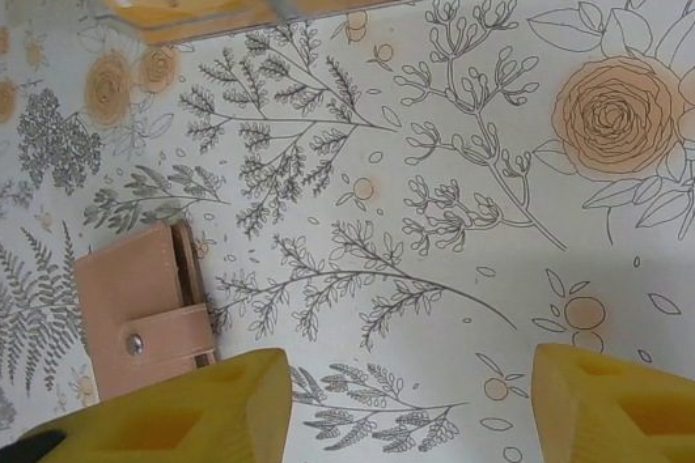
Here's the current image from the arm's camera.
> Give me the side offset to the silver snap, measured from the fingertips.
0.124 metres left
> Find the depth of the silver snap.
Around 0.230 metres
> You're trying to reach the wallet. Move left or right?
Left
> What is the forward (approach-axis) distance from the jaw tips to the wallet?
Around 0.127 metres
